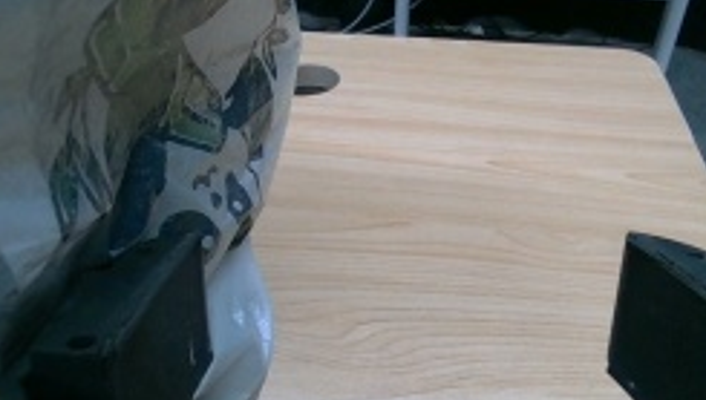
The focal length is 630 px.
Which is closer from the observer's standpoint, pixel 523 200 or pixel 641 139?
pixel 523 200

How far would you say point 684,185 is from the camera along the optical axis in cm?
33.8

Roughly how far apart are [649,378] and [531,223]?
0.759 feet

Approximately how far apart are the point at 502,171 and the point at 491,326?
0.385 ft

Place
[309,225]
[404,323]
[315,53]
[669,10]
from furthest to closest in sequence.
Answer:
[669,10]
[315,53]
[309,225]
[404,323]

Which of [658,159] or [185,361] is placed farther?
[658,159]

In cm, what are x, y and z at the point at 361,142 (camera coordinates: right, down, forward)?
(0.5, -3.4, 37.7)

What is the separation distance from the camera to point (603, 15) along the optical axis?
1.970m

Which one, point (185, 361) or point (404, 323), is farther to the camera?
point (404, 323)

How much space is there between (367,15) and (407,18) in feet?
0.832

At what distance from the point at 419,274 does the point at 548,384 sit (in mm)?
76

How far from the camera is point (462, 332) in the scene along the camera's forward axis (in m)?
0.257

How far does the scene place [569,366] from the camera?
0.242 m

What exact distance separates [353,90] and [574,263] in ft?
0.671

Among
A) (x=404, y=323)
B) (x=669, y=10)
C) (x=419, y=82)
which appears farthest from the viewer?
(x=669, y=10)

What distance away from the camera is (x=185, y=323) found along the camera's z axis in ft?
0.278

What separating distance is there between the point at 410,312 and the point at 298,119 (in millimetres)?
177

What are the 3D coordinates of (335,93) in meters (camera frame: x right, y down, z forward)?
(-0.012, -0.072, 0.430)

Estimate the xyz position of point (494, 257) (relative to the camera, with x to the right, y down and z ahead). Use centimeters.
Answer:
(6.6, 2.7, 29.4)

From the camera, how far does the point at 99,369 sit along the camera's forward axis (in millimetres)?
62

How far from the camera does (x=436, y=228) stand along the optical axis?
1.022 ft

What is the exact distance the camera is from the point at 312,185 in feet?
1.122

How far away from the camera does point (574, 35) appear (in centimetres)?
200.0
